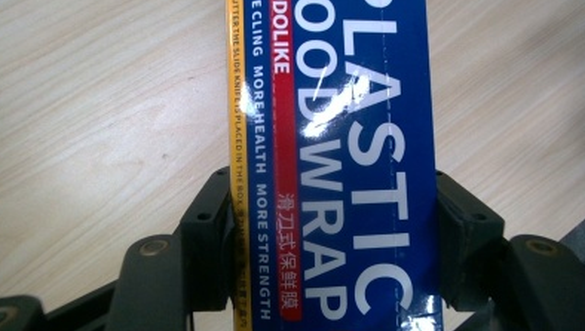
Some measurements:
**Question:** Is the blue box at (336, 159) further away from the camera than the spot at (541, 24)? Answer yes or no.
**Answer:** no

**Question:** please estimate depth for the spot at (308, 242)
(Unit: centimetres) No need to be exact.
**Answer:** ~8 centimetres

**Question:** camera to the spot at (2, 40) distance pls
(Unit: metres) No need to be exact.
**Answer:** ~0.18 metres

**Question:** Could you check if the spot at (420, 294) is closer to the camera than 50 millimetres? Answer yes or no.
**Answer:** no

